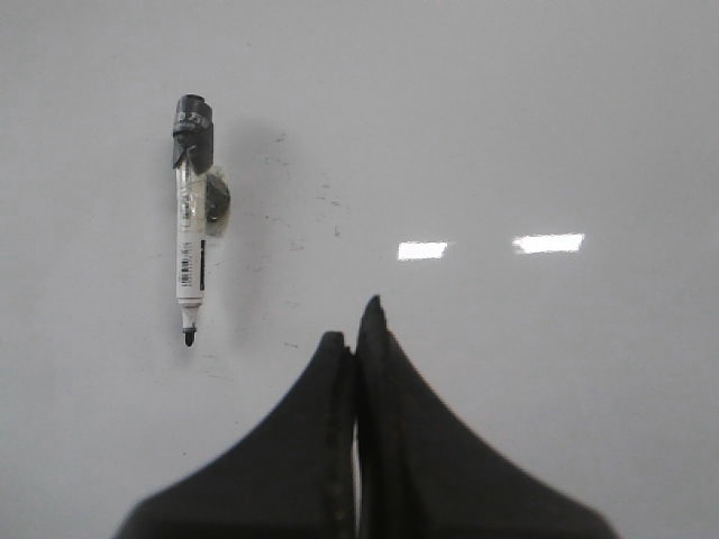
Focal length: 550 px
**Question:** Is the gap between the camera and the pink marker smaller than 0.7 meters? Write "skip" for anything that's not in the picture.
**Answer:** skip

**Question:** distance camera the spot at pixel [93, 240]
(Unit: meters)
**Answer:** 0.33 meters.

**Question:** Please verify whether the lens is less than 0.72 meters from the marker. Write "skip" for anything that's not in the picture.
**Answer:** Yes.

